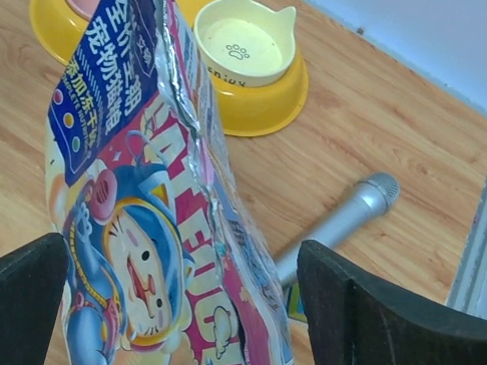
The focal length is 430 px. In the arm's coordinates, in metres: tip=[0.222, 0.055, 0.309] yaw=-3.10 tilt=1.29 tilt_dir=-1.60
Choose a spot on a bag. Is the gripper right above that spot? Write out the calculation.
Bag: pixel (167, 239)
Going straight down, the gripper lands at: (148, 295)
Error right in the image ≈ 0.005 m
Error up in the image ≈ 0.024 m
Image right, in the arm's axes = (cos(yaw), sin(yaw)) = (cos(-3.10), sin(-3.10)) = (-0.999, -0.042)
Image up, in the arm's axes = (-sin(yaw), cos(yaw)) = (0.042, -0.999)
Move = error right × image right + error up × image up = 0.005 × (-0.999, -0.042) + 0.024 × (0.042, -0.999) = (-0.004, -0.024) m
New position = tip + move = (0.222, 0.055) + (-0.004, -0.024) = (0.218, 0.031) m
Distance to move = √((-0.004)² + (-0.024)²) = 0.024 m
Lined up (within 0.02 m)? 0.024 ≥ 0.02, so no
